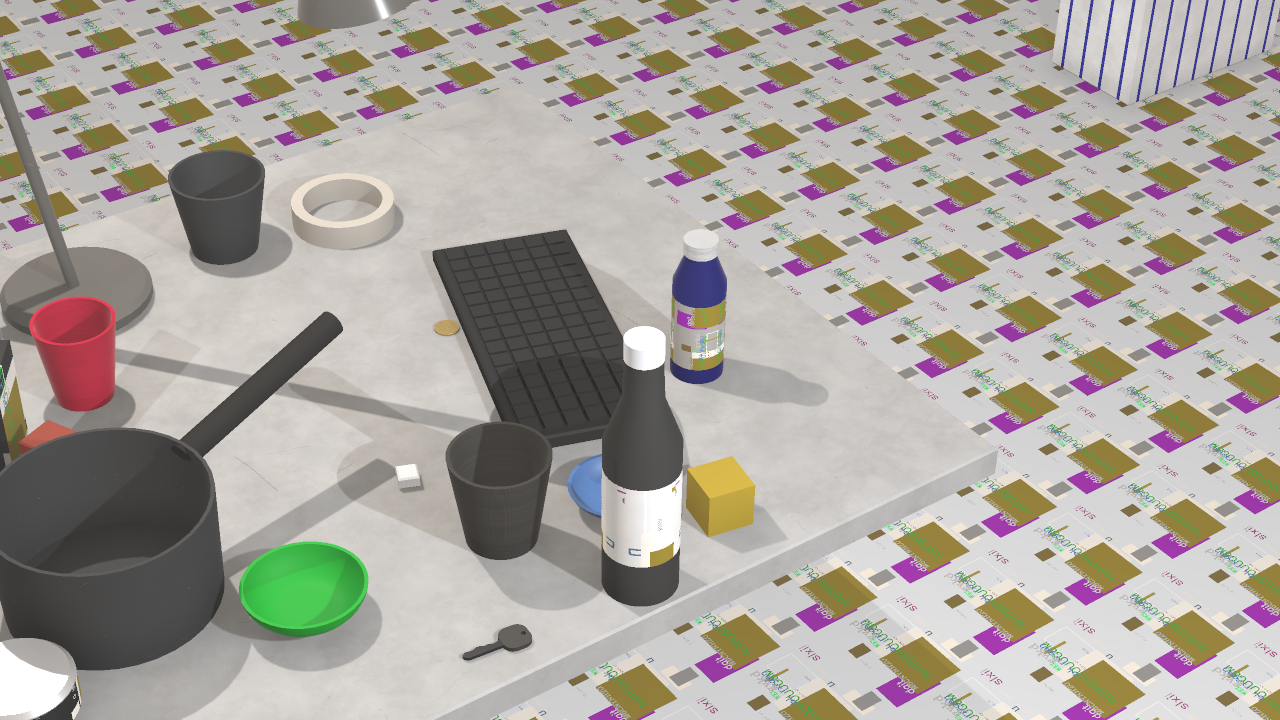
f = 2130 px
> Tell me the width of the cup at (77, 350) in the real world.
0.06 m.
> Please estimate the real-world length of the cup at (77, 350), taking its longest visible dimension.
0.10 m.
